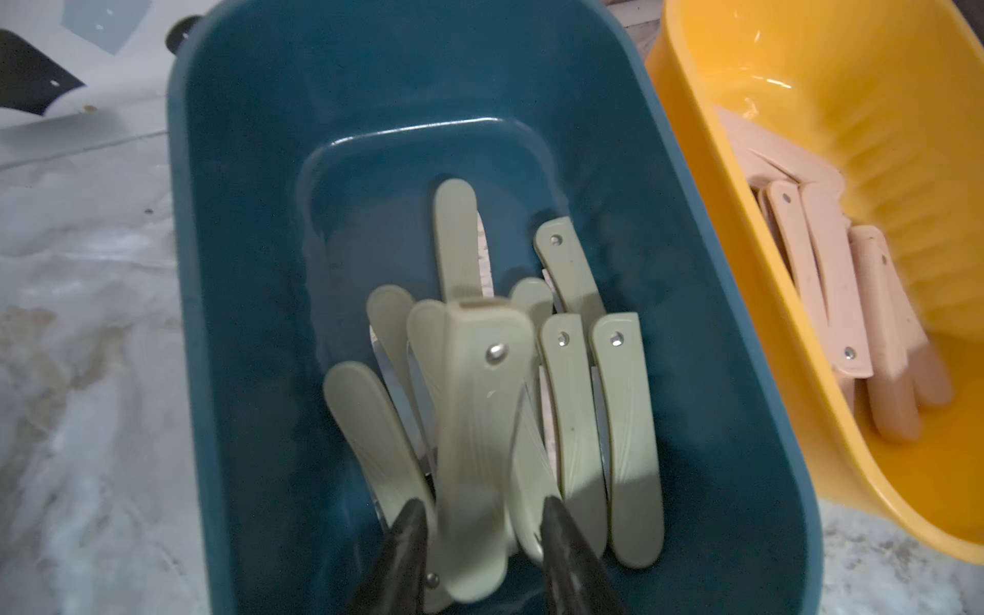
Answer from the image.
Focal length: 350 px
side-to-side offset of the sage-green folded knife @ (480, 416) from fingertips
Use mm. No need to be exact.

2 left

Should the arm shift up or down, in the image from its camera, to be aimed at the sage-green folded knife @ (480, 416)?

up

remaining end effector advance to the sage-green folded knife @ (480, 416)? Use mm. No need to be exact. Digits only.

19

